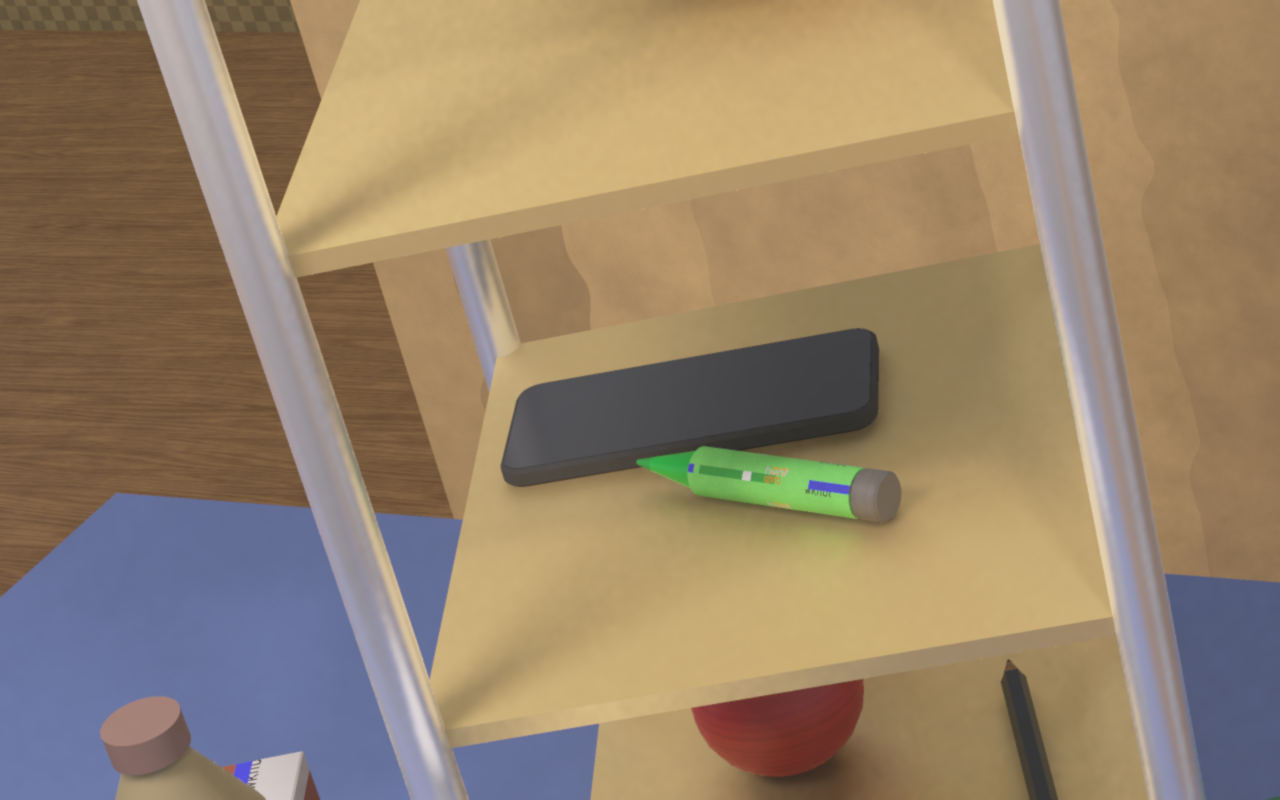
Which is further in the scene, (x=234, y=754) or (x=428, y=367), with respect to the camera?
(x=428, y=367)

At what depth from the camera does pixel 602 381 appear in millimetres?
1139

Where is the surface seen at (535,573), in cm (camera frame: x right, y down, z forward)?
(-3.8, 6.3, 103.8)

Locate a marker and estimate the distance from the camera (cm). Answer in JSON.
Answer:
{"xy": [783, 482], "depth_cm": 102.3}

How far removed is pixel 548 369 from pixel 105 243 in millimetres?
3419

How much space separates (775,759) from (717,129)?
14.60 inches

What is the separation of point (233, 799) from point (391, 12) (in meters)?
0.294

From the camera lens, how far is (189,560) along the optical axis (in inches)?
59.46

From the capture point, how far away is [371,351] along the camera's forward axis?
12.852 feet

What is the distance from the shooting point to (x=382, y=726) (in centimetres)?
132.5

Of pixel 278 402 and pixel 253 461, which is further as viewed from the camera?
pixel 253 461

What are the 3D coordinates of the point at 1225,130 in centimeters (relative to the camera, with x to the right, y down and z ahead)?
(30.1, -13.9, 147.7)

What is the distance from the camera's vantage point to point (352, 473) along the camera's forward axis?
35.86 inches

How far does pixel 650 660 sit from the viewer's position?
96.9 centimetres

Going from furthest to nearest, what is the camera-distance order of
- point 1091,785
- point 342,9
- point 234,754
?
point 342,9 → point 234,754 → point 1091,785

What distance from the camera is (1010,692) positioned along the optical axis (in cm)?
119.9

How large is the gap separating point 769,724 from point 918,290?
186 millimetres

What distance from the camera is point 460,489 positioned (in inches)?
74.22
